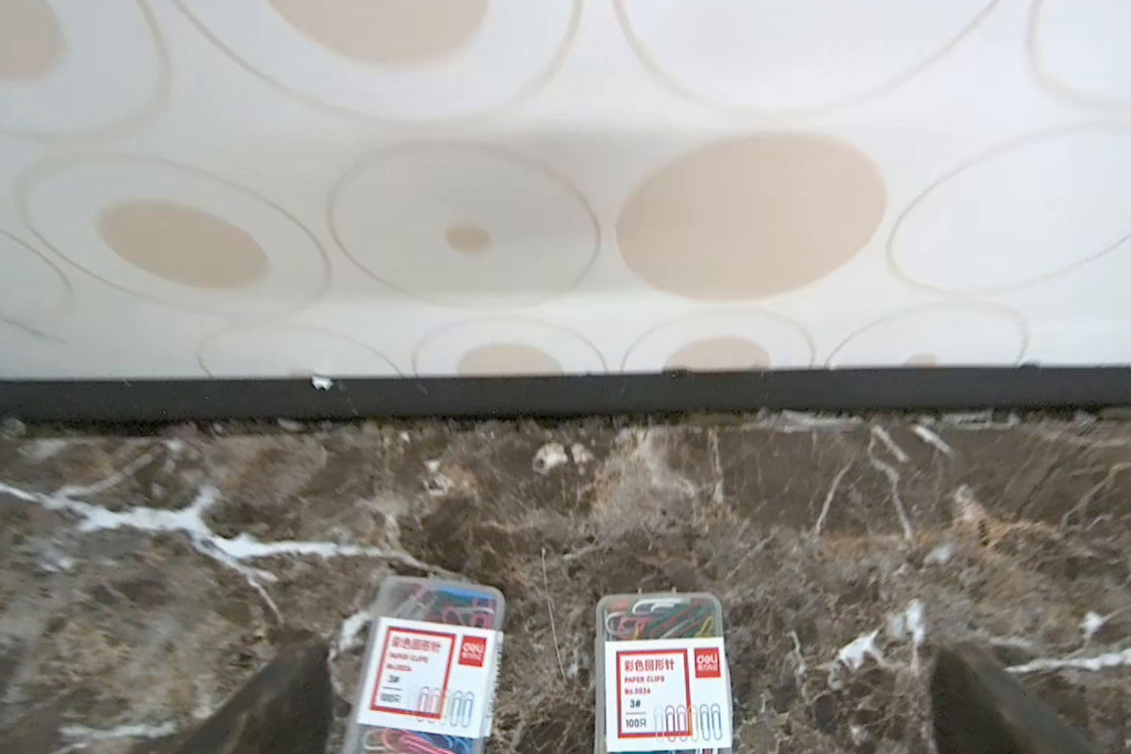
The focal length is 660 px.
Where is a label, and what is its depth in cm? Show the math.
Position in the image: (665, 676)
Opposite edges: (604, 696), (729, 693)
Size in pixels = sqrt((729 - 604)^2 + (696 - 693)^2) = 125 px
Actual size: about 4.8 cm
Depth = focal length * actual size / size in pixels = 660 * 4.8 / 125 = 25.3 cm
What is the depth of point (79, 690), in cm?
27.8
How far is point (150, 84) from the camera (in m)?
0.189
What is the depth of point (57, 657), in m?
0.283
